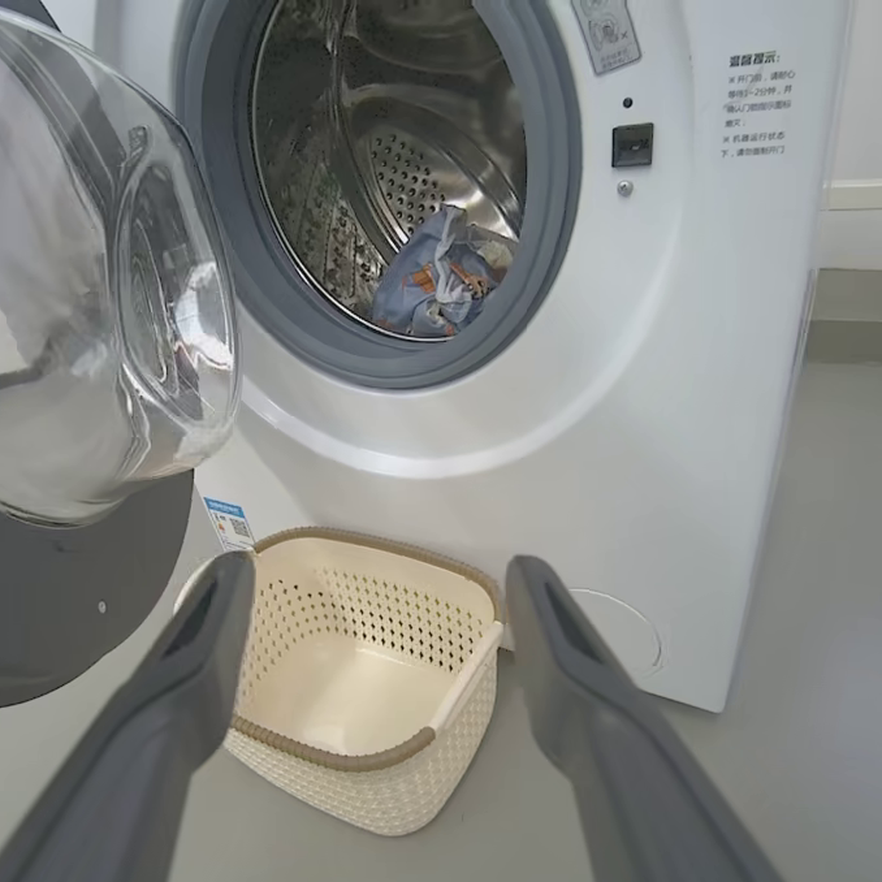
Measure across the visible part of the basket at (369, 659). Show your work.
True span ≈ 23.5 cm
Edges: (345, 821), (388, 541)
Apparent span = √((388 - 345)² + (821 - 541)²) = 283 px
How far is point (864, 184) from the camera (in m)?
0.837
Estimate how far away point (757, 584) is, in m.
0.622
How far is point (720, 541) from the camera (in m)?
0.416
